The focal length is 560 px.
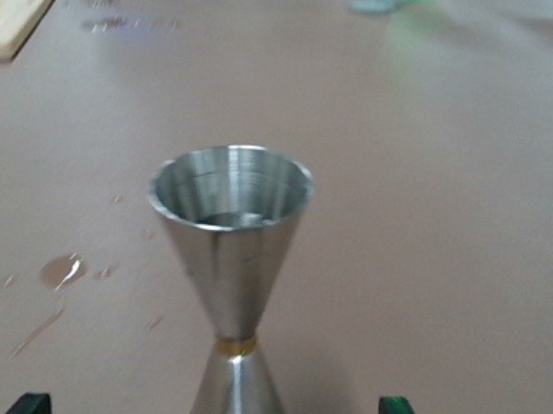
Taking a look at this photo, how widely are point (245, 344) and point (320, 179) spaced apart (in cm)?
21.1

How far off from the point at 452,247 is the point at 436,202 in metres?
0.051

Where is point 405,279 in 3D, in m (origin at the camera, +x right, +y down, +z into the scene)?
(0.069, 0.039, 0.301)

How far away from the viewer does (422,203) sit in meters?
0.367

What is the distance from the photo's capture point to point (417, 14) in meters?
0.795

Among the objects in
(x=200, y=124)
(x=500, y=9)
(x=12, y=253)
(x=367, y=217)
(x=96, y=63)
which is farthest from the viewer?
(x=500, y=9)

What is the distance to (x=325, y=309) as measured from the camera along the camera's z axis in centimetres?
28.0

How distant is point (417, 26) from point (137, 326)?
2.026 feet

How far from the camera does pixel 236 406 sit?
0.211 meters

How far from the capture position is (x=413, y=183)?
389 millimetres

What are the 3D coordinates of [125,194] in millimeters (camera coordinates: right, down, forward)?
(-101, -8, 365)

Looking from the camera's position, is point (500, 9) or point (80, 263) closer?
point (80, 263)

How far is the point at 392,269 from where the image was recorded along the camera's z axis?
12.13 inches

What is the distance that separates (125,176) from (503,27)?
581mm

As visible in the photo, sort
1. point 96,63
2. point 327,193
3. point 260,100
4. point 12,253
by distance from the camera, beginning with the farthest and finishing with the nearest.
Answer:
1. point 96,63
2. point 260,100
3. point 327,193
4. point 12,253

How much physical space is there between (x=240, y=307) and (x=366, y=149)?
28.4cm

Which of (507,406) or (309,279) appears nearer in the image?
(507,406)

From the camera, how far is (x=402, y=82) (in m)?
0.560

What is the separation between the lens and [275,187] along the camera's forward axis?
0.554ft

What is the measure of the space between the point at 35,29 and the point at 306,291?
593mm

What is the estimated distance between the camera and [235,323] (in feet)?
0.584

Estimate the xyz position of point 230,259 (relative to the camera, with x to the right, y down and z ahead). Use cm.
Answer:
(-1.2, 1.4, 15.0)

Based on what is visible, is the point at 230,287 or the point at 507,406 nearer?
the point at 230,287
